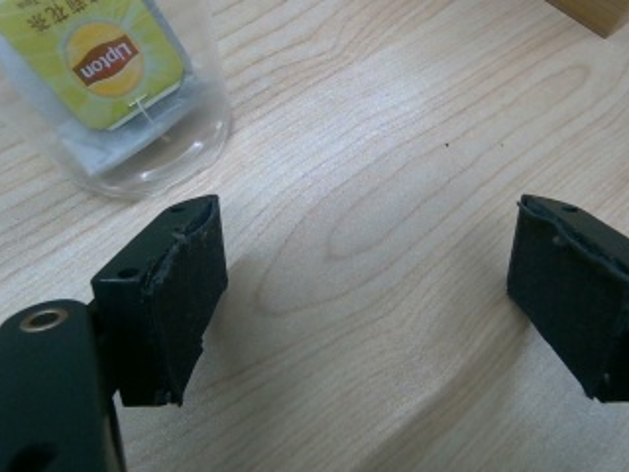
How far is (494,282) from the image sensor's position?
102 mm

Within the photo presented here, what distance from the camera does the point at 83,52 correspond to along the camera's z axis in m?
0.098

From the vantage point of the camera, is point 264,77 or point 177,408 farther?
point 264,77

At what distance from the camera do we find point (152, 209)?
11.5 centimetres

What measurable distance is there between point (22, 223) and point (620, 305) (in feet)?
0.436

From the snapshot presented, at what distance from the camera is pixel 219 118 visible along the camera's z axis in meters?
0.122

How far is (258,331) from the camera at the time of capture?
0.100 m

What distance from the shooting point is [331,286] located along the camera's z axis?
0.103 meters

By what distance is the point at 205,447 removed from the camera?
90 millimetres

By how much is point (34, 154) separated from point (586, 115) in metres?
0.160

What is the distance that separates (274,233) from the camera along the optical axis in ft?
0.362

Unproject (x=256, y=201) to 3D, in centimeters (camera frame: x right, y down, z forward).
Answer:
(-1.5, -0.9, 11.4)

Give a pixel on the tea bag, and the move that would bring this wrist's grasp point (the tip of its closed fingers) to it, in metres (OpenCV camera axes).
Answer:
[105,63], offset (-0.059, -0.035, -0.007)

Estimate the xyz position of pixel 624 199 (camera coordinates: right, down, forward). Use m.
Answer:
(0.084, -0.010, 0.110)

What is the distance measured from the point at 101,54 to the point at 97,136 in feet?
0.062

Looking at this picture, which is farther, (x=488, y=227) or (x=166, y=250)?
(x=488, y=227)

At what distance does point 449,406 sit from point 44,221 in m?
0.109

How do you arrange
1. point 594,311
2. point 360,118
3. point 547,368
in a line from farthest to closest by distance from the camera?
point 360,118
point 547,368
point 594,311

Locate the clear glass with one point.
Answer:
(164, 148)
